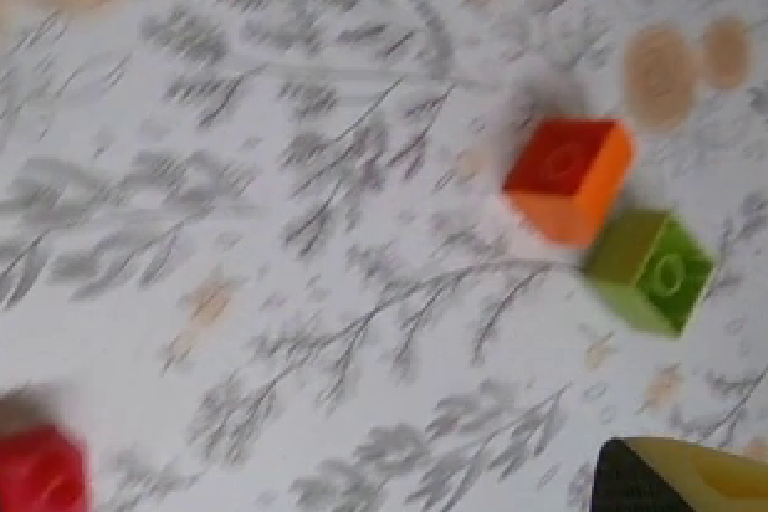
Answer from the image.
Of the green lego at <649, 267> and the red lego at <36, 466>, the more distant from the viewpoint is the green lego.
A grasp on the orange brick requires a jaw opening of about 3 cm.
